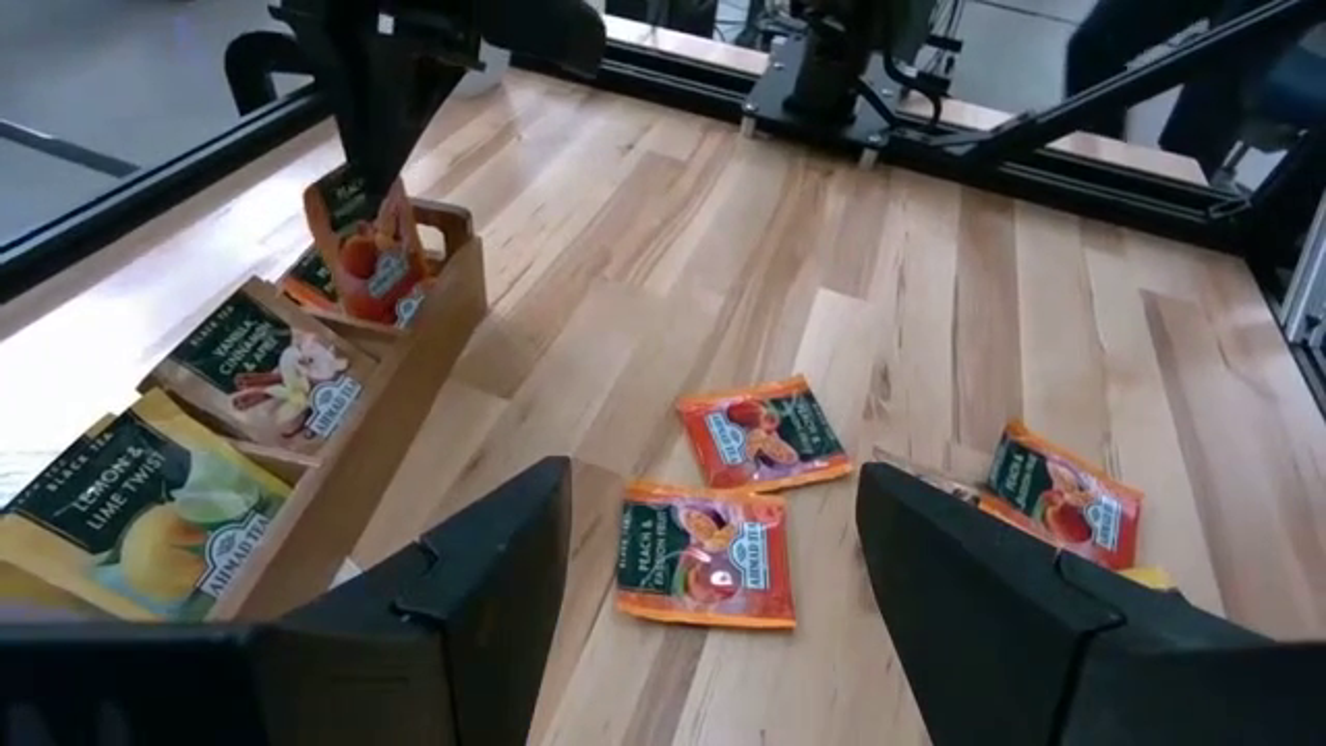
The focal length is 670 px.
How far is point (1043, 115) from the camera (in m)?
0.518
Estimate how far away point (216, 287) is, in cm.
38.2
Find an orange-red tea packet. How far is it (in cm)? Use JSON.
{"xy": [701, 550], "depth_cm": 29.0}
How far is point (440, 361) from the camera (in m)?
0.338
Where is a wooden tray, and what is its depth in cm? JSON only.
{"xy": [338, 477], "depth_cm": 25.9}
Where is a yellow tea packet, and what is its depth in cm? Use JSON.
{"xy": [135, 525], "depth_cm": 21.6}
